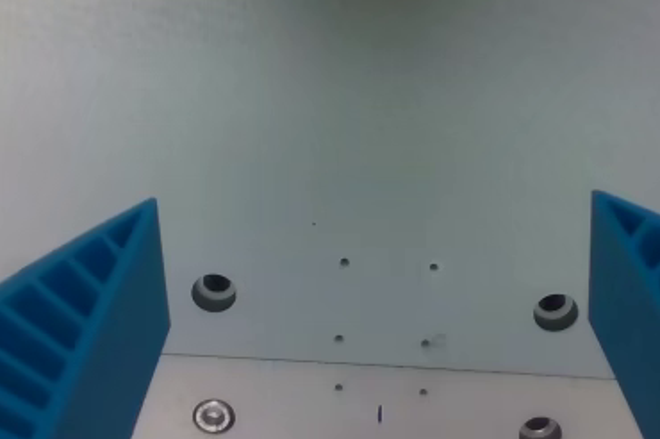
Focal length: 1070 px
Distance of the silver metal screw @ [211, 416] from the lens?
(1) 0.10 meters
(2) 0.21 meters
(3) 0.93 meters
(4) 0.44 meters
(4)
